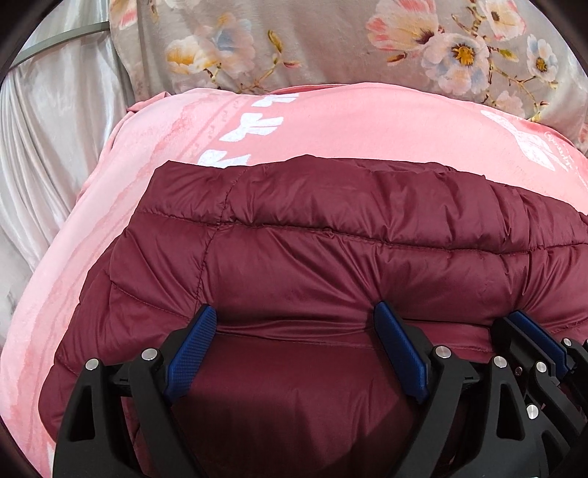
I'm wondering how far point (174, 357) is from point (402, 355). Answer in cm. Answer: Estimated: 8.9 cm.
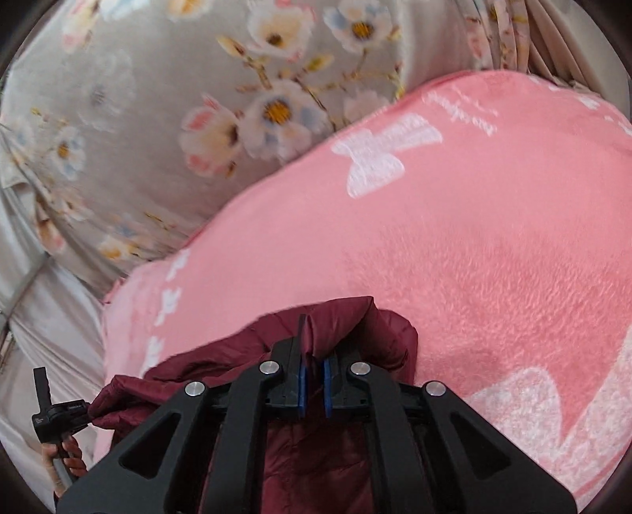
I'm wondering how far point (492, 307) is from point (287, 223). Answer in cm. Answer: Estimated: 34.6 cm.
